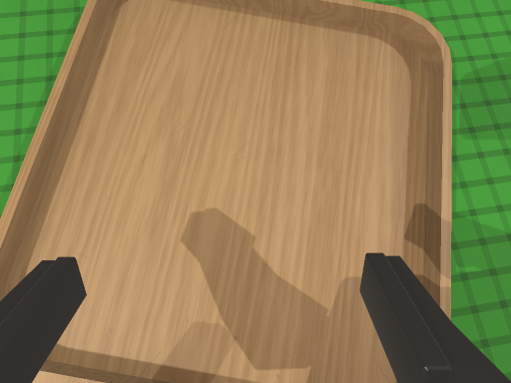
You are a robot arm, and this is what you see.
[request] Which way, and how far, should the hand shift sideways to be centered on the spot at (401, 71)?
[reply] Right 3.9 in
[request] Which way, and how far, should the hand shift sideways to be centered on the spot at (352, 118)?
[reply] Right 2.6 in
[request] Which one's closer to my fingers, the tray at (236, 187) or the spot at (233, 15)?
[reply] The tray at (236, 187)
[request] Checking: how far is the spot at (352, 118) from my camera right now?
[reply] 7.4 in
